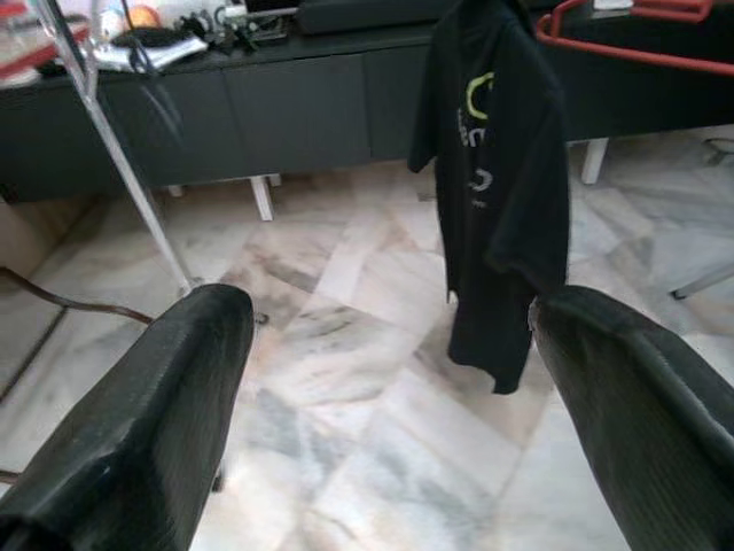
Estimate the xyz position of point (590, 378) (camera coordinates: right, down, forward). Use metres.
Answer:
(0.038, 0.018, 0.082)

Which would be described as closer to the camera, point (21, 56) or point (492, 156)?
point (492, 156)

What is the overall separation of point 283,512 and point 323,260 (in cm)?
68.5

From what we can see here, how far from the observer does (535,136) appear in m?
0.517

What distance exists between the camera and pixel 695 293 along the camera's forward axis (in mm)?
1101

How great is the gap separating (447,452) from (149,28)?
1261 millimetres

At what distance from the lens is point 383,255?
1316 millimetres

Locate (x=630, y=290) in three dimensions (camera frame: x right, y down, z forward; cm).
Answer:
(62.7, 3.6, 112.6)

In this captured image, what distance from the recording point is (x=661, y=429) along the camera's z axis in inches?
2.52

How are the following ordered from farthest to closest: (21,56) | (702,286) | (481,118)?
(702,286)
(21,56)
(481,118)

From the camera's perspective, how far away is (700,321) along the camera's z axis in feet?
3.404

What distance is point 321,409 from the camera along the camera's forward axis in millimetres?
962

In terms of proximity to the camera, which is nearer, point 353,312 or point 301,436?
point 301,436

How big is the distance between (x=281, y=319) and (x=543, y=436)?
2.126 feet

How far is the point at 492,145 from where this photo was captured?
1.923ft

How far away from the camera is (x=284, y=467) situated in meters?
0.875

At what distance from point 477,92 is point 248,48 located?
32.92 inches

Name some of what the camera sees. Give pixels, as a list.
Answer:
- black shirt [499, 195]
